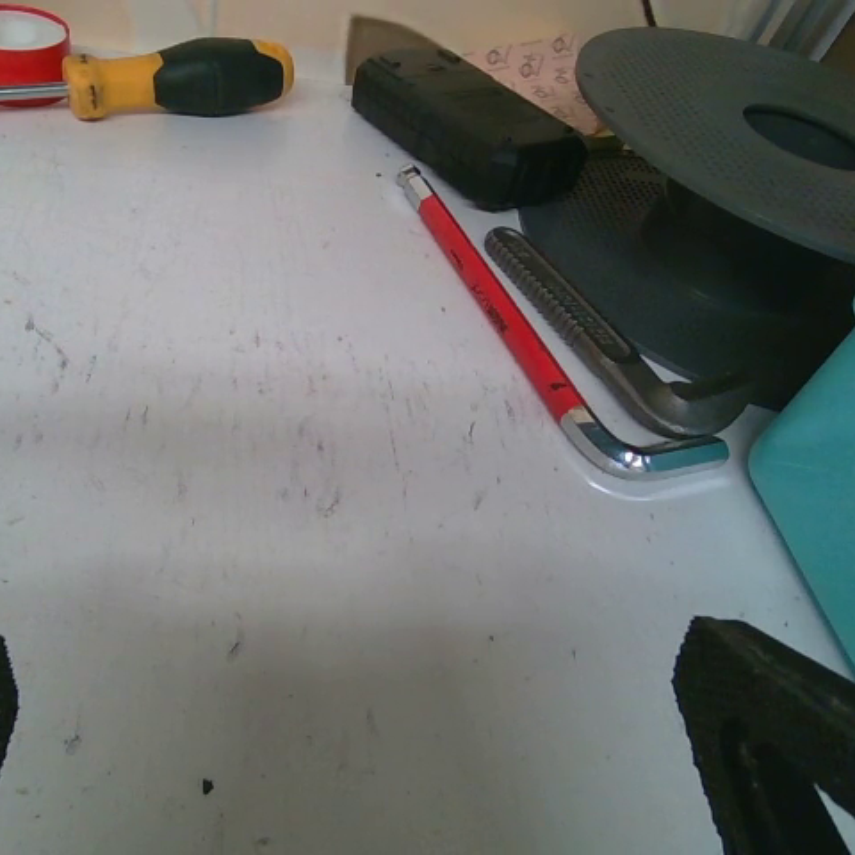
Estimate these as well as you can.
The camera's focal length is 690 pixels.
Wrist image vertical direction from the gripper axis for the black spool at [732, 161]: up
the black spool at [732, 161] L-R distance from jaws: right by 14 cm
jaw tip to the red hex key at [510, 330] distance: 18 cm
range to the teal box at [839, 481] from gripper tips: 18 cm
distance from camera to the black spool at [732, 161]: 24 cm
